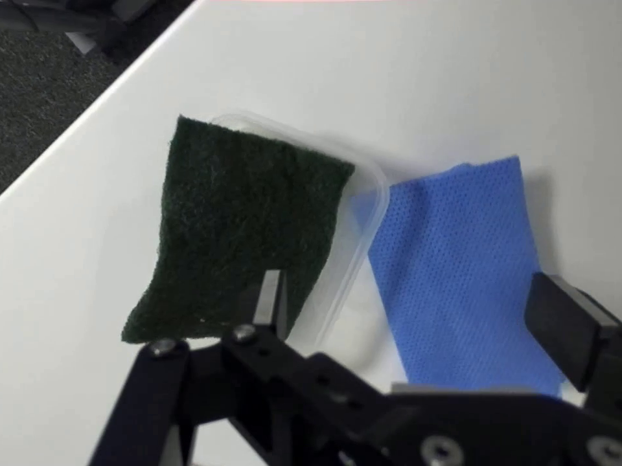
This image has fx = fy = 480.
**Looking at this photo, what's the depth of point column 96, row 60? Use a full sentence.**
Measured from the camera, point column 96, row 60 is 46.2 in away.

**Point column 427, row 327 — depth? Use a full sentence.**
Measured from the camera, point column 427, row 327 is 13.9 in away.

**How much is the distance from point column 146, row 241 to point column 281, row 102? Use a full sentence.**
The Euclidean distance from point column 146, row 241 to point column 281, row 102 measures 5.5 in.

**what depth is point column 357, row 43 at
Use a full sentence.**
The scene depth at point column 357, row 43 is 11.4 in.

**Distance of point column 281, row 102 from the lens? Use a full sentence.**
Relative to the camera, point column 281, row 102 sits at a depth of 11.9 in.

